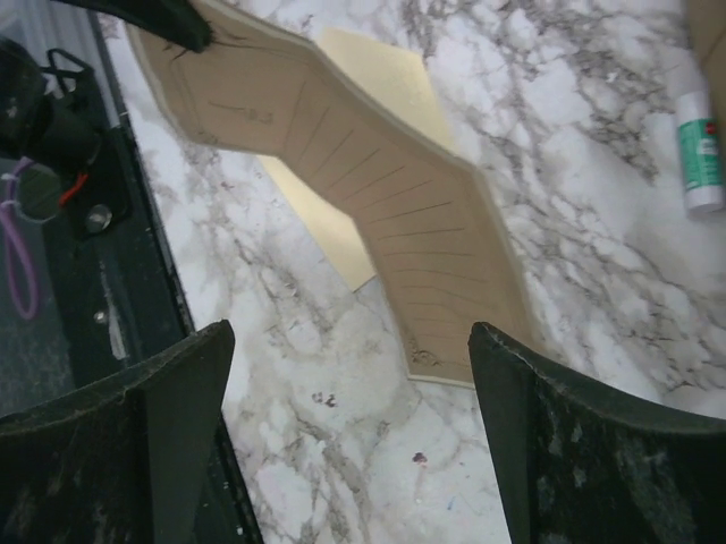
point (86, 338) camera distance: 42.9 cm
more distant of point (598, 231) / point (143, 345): point (143, 345)
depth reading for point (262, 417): 36.4 cm
